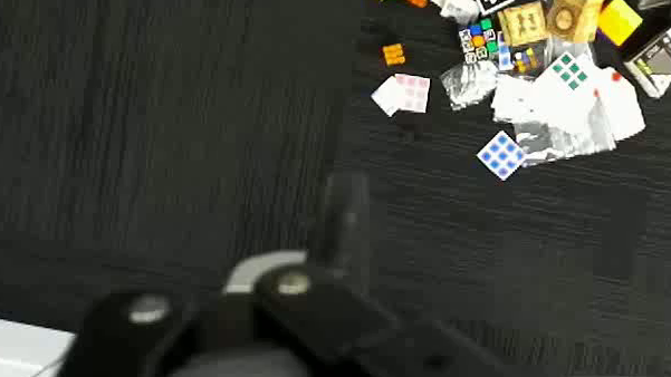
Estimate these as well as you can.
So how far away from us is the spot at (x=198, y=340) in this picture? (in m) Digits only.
0.11

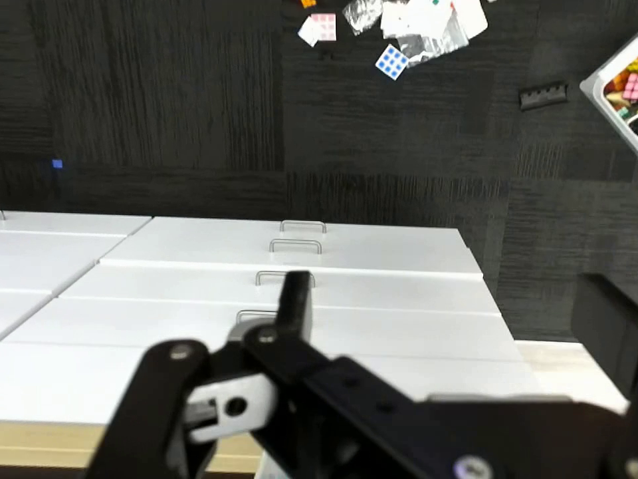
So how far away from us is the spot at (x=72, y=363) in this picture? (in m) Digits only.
0.70

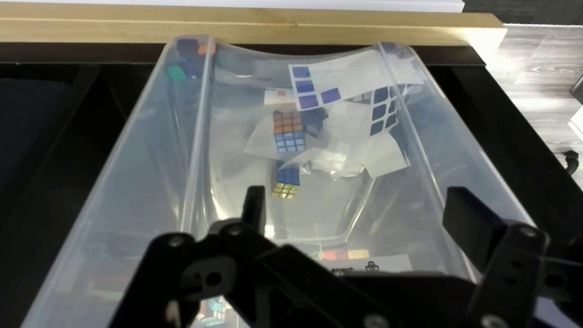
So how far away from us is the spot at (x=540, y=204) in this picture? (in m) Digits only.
0.23

